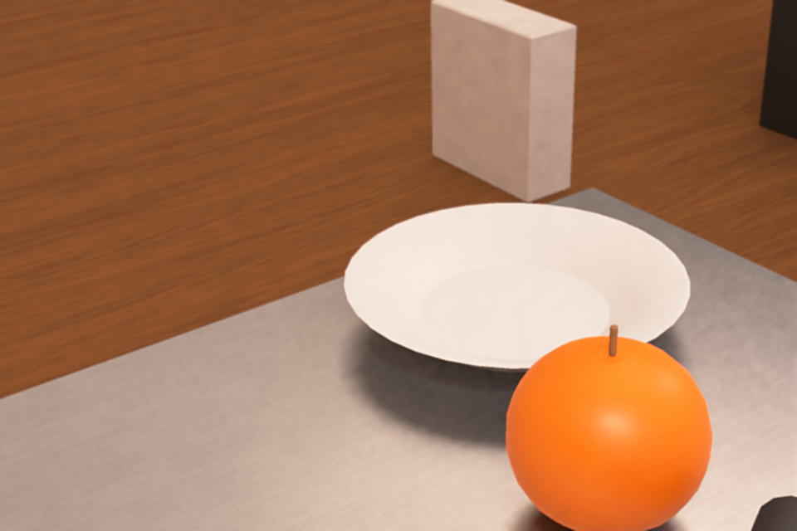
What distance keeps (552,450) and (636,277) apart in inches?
6.75

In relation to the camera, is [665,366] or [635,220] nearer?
[665,366]

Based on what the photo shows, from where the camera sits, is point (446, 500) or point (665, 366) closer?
point (665, 366)

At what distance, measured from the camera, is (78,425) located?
48.6 cm

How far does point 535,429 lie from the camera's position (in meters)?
0.40

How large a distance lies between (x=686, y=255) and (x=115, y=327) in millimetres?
1889

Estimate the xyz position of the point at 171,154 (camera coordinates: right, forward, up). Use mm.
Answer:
(-528, 3064, 258)

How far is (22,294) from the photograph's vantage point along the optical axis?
248.5 centimetres

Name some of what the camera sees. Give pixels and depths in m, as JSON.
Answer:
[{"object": "plate", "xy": [513, 283], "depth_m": 0.565}]

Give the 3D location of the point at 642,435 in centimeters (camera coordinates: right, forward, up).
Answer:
(7.2, 38.9, -5.0)

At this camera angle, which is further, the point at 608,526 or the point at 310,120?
the point at 310,120

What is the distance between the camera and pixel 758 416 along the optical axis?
0.48 meters

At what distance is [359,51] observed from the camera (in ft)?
12.11

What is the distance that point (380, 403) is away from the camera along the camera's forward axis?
1.619 feet

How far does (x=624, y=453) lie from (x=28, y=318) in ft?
7.04

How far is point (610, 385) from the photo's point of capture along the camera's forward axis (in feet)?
1.30

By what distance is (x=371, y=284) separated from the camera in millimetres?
544

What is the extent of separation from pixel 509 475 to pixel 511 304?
0.11 metres
